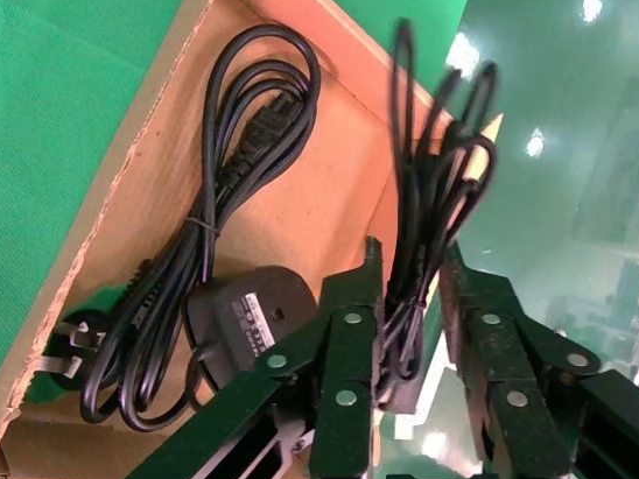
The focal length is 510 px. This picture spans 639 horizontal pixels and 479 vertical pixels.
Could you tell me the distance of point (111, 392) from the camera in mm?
266

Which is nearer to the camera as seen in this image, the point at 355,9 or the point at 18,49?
the point at 18,49

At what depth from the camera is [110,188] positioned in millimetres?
209

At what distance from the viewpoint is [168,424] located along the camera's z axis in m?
0.282

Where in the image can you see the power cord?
(245, 135)

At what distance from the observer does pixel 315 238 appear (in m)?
0.338

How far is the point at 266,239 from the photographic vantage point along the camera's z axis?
1.030ft

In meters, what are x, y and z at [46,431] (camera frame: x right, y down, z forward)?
(-0.128, 0.091, 0.253)

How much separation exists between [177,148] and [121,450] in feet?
0.515

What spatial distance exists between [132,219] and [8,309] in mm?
64

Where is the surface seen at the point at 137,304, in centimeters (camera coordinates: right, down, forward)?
(-8.6, 3.1, 25.3)

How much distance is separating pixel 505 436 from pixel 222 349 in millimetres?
196

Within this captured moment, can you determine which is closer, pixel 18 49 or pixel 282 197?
pixel 18 49

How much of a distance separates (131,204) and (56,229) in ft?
0.110

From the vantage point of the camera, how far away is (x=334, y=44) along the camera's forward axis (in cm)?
28.5

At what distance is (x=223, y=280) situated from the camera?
0.866 ft

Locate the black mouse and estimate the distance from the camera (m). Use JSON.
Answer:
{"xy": [245, 316], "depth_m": 0.256}

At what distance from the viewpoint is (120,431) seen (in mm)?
281
